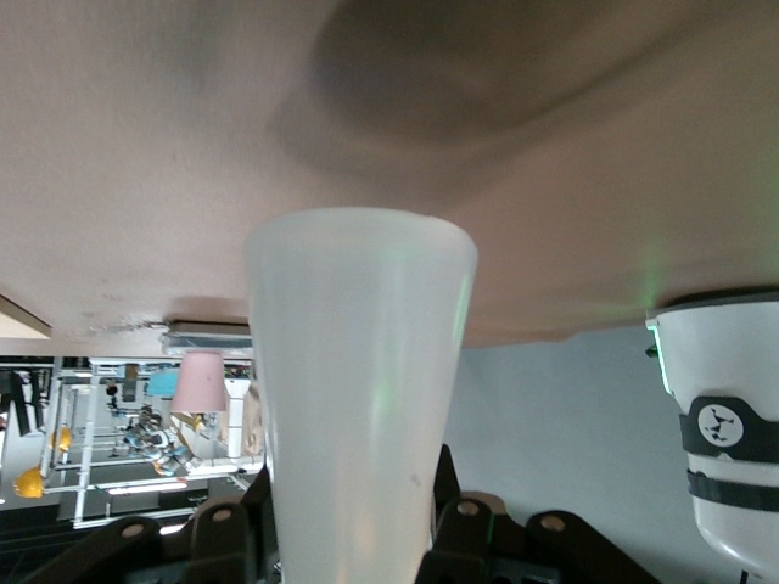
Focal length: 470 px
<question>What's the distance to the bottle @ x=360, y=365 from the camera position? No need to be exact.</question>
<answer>5 inches, roughly.</answer>
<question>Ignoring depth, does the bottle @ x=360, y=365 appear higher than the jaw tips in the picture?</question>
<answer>Yes.</answer>
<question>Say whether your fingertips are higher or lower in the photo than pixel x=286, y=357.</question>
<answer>In the photo, the fingertips appear lower than pixel x=286, y=357.</answer>
